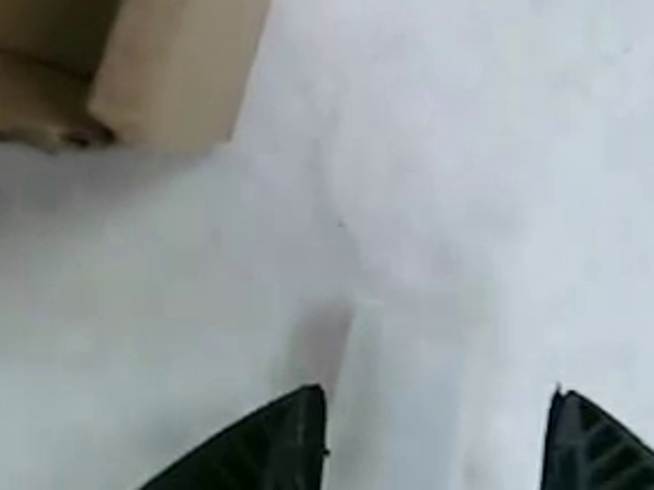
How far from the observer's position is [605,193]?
0.136m

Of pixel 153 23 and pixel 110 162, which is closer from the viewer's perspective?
pixel 153 23

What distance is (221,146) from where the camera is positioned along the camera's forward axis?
0.139 m

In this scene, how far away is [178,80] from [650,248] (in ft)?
0.239

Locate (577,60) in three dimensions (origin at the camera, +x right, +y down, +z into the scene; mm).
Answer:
(33, -24, 135)

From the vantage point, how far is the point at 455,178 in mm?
138

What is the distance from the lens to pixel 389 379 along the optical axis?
0.461ft

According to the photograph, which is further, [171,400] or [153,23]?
[171,400]

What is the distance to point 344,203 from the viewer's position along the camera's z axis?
0.457 ft

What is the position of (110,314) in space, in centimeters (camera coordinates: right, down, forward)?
(-3.0, 1.0, 14.3)

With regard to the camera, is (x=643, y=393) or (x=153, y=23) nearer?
(x=153, y=23)

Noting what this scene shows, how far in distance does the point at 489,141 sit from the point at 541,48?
0.045 ft

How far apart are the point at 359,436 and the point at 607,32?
6.4cm

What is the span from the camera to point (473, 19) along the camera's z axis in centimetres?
13.6

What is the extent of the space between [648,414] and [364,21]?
6.6 cm

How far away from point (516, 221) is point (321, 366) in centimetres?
3.3

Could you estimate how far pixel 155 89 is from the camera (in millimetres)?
86

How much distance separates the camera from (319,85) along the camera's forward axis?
13.8 cm

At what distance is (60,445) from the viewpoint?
14.4 cm

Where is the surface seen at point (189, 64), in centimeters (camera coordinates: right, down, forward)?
(-1.2, -1.6, 9.6)
